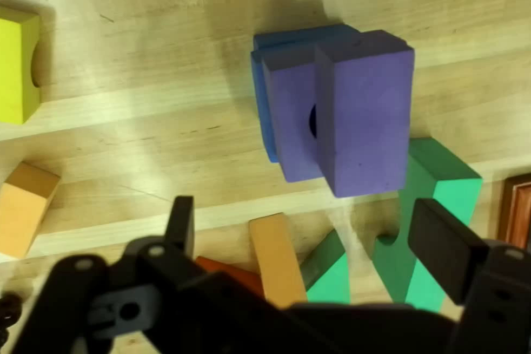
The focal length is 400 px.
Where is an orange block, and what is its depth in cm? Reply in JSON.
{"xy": [27, 191], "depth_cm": 32.9}
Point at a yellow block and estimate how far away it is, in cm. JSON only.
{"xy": [0, 28], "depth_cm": 26.3}
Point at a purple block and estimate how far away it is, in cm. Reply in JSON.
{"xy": [363, 65], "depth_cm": 18.2}
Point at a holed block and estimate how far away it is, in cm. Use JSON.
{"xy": [443, 179], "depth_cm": 29.9}
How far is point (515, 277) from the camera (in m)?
0.104
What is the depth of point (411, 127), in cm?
35.9
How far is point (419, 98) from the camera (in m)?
0.346
